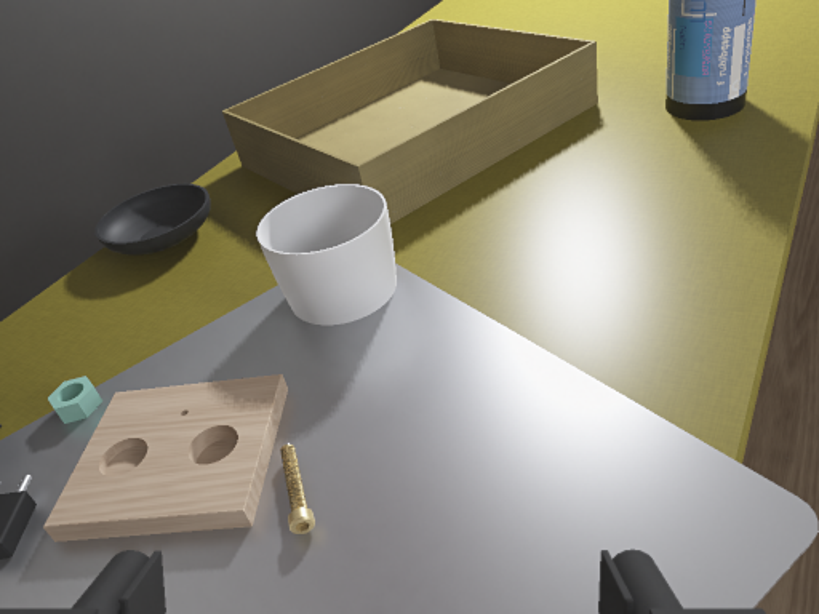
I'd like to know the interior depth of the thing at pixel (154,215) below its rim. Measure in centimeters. 2.5
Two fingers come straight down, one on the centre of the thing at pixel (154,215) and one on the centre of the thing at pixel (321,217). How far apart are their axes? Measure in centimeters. 21.5
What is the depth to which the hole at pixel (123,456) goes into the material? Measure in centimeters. 0.7
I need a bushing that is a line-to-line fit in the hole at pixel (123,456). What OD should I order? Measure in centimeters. 2.7
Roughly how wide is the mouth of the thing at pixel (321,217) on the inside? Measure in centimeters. 8.4
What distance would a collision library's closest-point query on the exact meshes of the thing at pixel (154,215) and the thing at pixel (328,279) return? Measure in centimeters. 12.3
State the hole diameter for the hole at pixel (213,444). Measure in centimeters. 2.8
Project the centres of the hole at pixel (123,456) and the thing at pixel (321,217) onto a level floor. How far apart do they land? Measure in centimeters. 18.3
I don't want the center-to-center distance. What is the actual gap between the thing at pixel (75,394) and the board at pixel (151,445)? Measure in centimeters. 1.9
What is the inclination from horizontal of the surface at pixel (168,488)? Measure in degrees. 0
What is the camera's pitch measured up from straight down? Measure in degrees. 54
